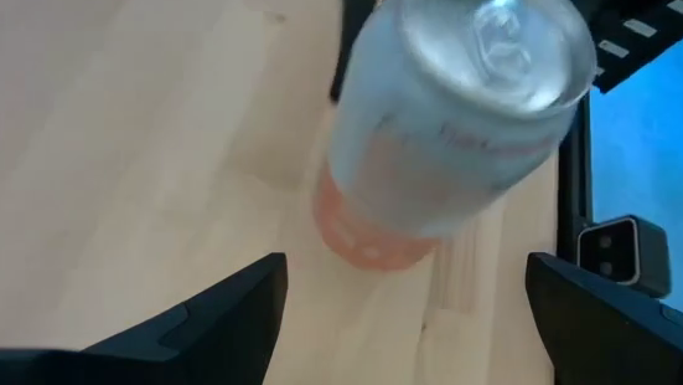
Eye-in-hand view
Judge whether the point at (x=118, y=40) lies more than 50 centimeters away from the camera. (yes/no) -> No.
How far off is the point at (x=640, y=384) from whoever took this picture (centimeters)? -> 6.3 centimeters.
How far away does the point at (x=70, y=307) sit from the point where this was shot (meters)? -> 0.196 meters.
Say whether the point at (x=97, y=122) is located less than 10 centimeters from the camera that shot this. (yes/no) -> No.
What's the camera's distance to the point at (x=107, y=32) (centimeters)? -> 25.6 centimeters.
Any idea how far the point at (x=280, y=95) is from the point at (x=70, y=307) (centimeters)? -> 16.5 centimeters.
